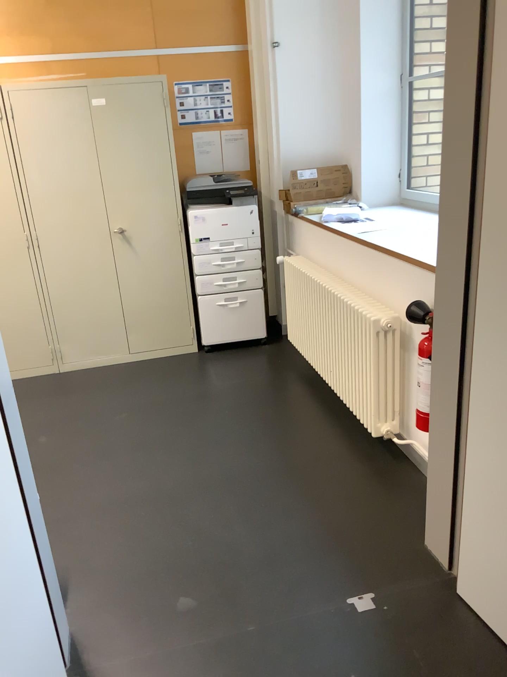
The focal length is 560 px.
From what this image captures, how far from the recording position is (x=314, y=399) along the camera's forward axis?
3.31 meters

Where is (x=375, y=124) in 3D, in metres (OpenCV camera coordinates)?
(0.83, -1.41, 3.82)

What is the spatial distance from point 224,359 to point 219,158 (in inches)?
61.6

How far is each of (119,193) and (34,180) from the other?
0.53m

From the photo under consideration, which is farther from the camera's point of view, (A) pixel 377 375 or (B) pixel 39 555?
(A) pixel 377 375

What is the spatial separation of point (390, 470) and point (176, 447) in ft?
3.57

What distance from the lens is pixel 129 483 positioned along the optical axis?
8.64ft

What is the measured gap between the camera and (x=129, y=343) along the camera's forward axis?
13.4 ft

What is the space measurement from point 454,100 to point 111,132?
8.71 ft

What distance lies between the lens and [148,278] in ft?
13.0

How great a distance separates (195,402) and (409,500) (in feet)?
4.86

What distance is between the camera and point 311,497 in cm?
244

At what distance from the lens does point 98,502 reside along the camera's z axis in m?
2.50

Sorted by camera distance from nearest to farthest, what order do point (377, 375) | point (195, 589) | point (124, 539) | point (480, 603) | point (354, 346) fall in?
point (480, 603), point (195, 589), point (124, 539), point (377, 375), point (354, 346)

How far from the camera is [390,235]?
115 inches

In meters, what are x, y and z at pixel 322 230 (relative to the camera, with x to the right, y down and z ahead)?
(0.41, -0.60, 3.33)

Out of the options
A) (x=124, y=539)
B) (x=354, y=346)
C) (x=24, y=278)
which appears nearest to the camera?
(x=124, y=539)

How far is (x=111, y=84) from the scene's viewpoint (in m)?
3.53

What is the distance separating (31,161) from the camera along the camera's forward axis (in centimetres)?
356

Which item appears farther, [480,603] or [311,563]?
[311,563]

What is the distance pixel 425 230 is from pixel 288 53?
177 centimetres

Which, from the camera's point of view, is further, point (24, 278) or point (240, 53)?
point (240, 53)

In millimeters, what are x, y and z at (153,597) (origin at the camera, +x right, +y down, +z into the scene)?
(-345, 926, 1952)
